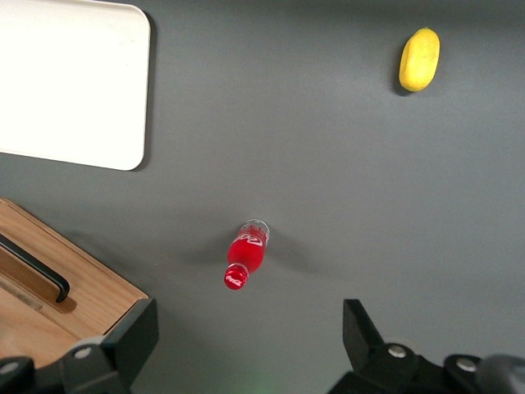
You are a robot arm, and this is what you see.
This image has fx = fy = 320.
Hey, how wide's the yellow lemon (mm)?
That'd be about 49 mm.
